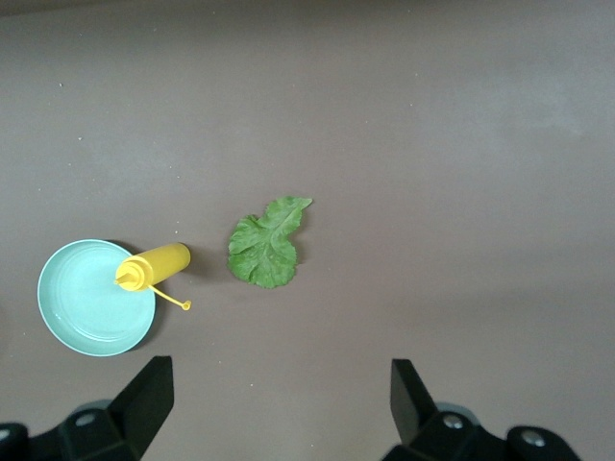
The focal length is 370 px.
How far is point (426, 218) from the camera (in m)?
0.587
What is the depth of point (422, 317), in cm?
60.5
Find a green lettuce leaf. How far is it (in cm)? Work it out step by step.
Pixel: (261, 250)
Endpoints: (255, 284), (275, 200)
Size in pixels = sqrt((275 - 255)^2 + (284 - 200)^2) = 86 px
Real size ≈ 14.0 cm
Depth = focal length * real size / size in pixels = 370 * 14.0 / 86 = 60.2 cm
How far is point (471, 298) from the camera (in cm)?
59.7
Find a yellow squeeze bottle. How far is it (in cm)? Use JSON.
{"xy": [146, 269], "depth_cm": 47.3}
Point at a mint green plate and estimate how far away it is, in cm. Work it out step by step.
Pixel: (99, 319)
Endpoints: (63, 247), (125, 350)
Size in pixels = sqrt((125 - 63)^2 + (350 - 247)^2) = 120 px
Real size ≈ 19.9 cm
Depth = focal length * real size / size in pixels = 370 * 19.9 / 120 = 61.4 cm
